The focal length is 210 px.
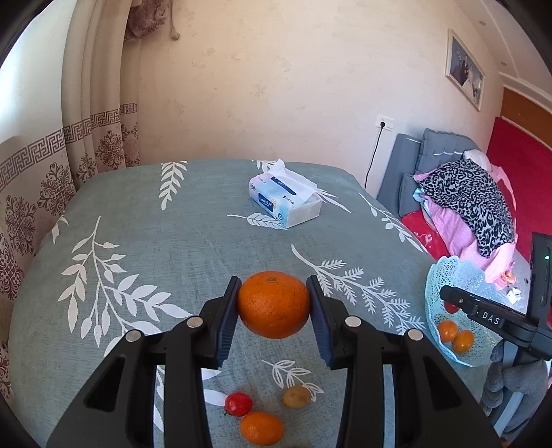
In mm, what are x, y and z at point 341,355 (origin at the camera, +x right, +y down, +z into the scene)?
(25, 46, 65)

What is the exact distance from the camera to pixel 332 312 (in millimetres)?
87

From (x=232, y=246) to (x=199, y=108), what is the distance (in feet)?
2.96

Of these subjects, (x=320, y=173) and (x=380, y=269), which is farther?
(x=320, y=173)

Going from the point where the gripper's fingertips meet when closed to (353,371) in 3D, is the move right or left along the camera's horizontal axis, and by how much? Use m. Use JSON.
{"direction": "right", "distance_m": 0.026}

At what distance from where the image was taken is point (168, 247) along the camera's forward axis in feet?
1.00

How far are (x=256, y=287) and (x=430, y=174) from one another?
1718 millimetres

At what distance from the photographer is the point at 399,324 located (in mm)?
256

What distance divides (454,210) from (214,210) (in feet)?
4.68

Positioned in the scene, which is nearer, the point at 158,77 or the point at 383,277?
the point at 383,277

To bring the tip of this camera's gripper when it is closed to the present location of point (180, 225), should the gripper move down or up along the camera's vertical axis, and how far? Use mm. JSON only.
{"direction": "up", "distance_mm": 38}

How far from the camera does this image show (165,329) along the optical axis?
0.675 feet

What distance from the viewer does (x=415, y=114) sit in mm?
1250

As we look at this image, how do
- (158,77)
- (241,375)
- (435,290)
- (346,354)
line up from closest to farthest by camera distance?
1. (346,354)
2. (241,375)
3. (435,290)
4. (158,77)

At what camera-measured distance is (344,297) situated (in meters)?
0.29

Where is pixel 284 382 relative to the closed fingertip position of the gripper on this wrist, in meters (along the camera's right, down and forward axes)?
(0.012, 0.133, 0.055)

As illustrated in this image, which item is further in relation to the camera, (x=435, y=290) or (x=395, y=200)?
(x=395, y=200)

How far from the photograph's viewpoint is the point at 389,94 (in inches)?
43.72

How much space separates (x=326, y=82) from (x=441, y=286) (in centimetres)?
117.0

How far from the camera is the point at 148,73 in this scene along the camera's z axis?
0.69 meters

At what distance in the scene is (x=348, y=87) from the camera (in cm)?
103.1

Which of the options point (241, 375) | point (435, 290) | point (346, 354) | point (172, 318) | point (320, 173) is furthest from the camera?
point (320, 173)

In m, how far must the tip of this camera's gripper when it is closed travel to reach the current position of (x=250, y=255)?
0.20

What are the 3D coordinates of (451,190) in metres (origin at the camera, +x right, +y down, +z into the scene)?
(1.283, -0.270, 1.121)

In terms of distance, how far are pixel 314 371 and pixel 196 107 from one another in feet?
3.68

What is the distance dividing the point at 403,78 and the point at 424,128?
1.729 ft

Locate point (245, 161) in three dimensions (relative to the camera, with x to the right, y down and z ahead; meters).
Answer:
(-0.073, -0.173, 0.532)
